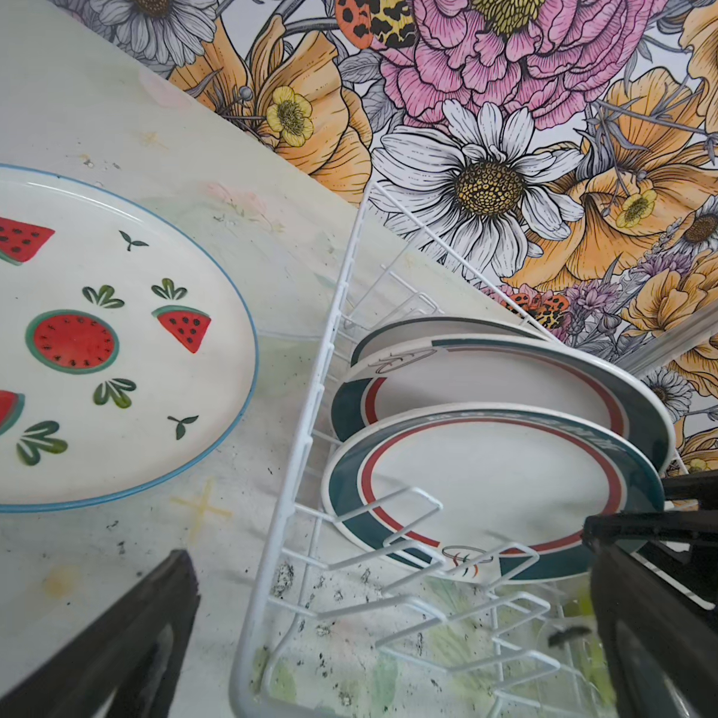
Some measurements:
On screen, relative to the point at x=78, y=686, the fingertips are higher.
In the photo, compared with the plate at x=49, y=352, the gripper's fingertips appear lower.
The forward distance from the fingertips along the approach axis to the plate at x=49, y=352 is 12.9 centimetres.
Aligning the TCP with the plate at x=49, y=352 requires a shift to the left.
